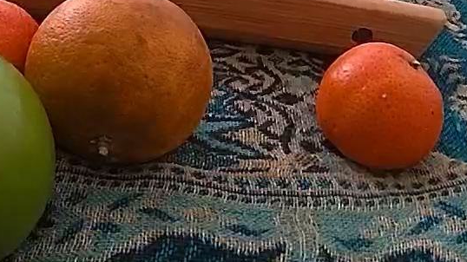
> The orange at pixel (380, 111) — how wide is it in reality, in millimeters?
Around 41 mm
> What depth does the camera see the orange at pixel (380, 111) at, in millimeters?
Around 181 mm
